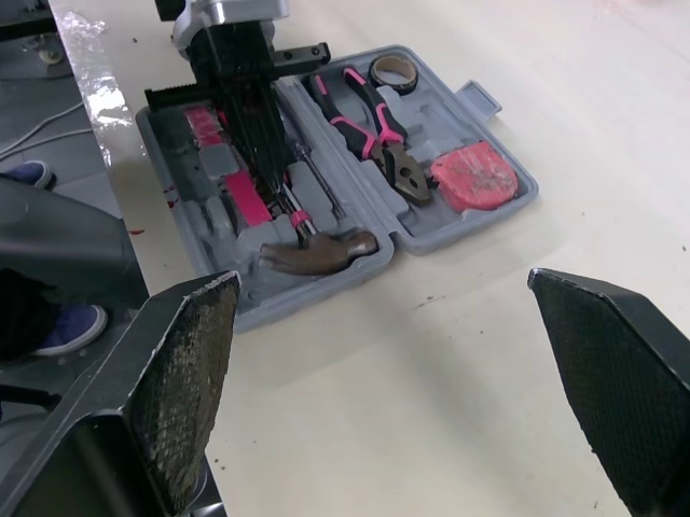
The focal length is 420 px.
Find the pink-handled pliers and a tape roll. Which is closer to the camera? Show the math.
Pink-handled pliers: at (390, 129), depth ~ 32.3 cm
Tape roll: at (394, 70), depth ~ 37.1 cm
Comparison: 32.3 < 37.1
Closer: pink-handled pliers
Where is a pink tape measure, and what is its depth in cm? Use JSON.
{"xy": [472, 178], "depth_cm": 30.6}
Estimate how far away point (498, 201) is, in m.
0.297
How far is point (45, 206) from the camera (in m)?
0.396
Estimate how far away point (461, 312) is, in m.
0.274
